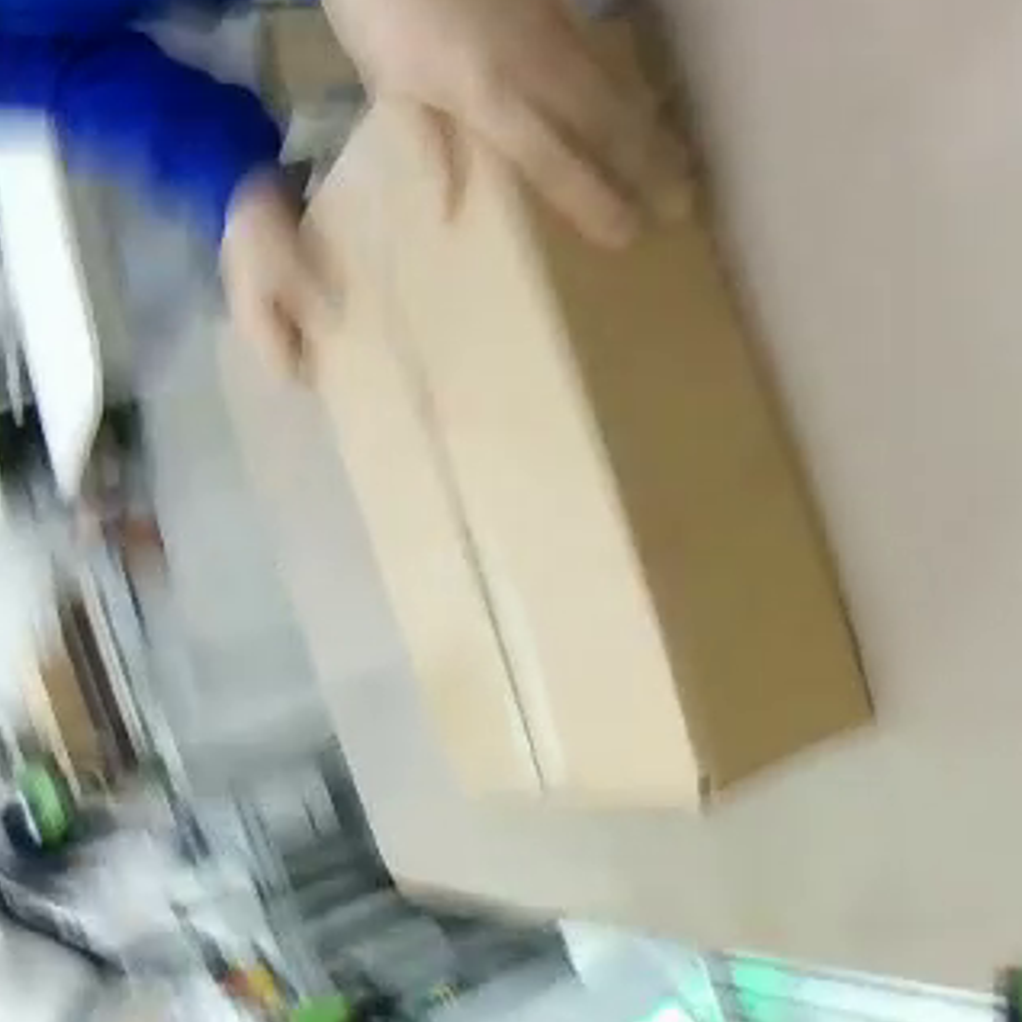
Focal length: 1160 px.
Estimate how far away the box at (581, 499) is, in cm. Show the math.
Real size: about 28.2 cm
Edges: (466, 162), (687, 806)
Size in the image = sqrt((687 - 466)^2 + (806 - 162)^2) = 681 px
Distance from the camera = focal length * real size / size in the image = 1160 * 28.2 / 681 = 48.0 cm
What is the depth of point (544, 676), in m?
0.529
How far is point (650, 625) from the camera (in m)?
0.448
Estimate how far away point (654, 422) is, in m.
0.455
